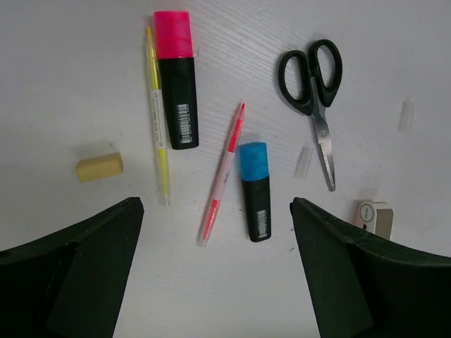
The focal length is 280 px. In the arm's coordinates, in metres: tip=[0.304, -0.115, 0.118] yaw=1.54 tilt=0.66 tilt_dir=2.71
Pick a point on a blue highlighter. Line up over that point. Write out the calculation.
Blue highlighter: pixel (252, 153)
Spot straight below the gripper: (185, 158)
Gap right in the picture ≈ 0.058 m
Gap up in the picture ≈ 0.004 m
Picture right, in the arm's axes = (cos(yaw), sin(yaw)) = (cos(1.54), sin(1.54)) = (0.031, 1.000)
Picture up, in the arm's axes = (-sin(yaw), cos(yaw)) = (-1.000, 0.031)
Move = gap right * picture right + gap up * picture up = 0.058 * (0.031, 1.000) + 0.004 * (-1.000, 0.031) = (-0.002, 0.058) m
Goal = tip + move = (0.304, -0.115) + (-0.002, 0.058) = (0.302, -0.057) m
Length of the move = sqrt((-0.002)^2 + 0.058^2) = 0.058 m
Lined up already (within 0.02 m)? 0.058 >= 0.02, so no
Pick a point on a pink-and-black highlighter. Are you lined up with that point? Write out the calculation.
Pink-and-black highlighter: pixel (173, 27)
Spot straight below the gripper: (185, 158)
Gap right in the picture ≈ -0.008 m
Gap up in the picture ≈ 0.103 m
Picture right, in the arm's axes = (cos(yaw), sin(yaw)) = (cos(1.54), sin(1.54)) = (0.031, 1.000)
Picture up, in the arm's axes = (-sin(yaw), cos(yaw)) = (-1.000, 0.031)
Move = gap right * picture right + gap up * picture up = -0.008 * (0.031, 1.000) + 0.103 * (-1.000, 0.031) = (-0.103, -0.005) m
Goal = tip + move = (0.304, -0.115) + (-0.103, -0.005) = (0.201, -0.120) m
Length of the move = sqrt((-0.103)^2 + (-0.005)^2) = 0.103 m
Lined up (within 0.02 m)? 0.103 >= 0.02, so no
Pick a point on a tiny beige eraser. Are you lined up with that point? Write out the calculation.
Tiny beige eraser: pixel (107, 165)
Spot straight below the gripper: (185, 158)
Gap right in the picture ≈ -0.064 m
Gap up in the picture ≈ 0.004 m
Picture right, in the arm's axes = (cos(yaw), sin(yaw)) = (cos(1.54), sin(1.54)) = (0.031, 1.000)
Picture up, in the arm's axes = (-sin(yaw), cos(yaw)) = (-1.000, 0.031)
Move = gap right * picture right + gap up * picture up = -0.064 * (0.031, 1.000) + 0.004 * (-1.000, 0.031) = (-0.006, -0.064) m
Goal = tip + move = (0.304, -0.115) + (-0.006, -0.064) = (0.298, -0.179) m
Length of the move = sqrt((-0.006)^2 + (-0.064)^2) = 0.064 m
Lined up (within 0.02 m)? 0.064 >= 0.02, so no
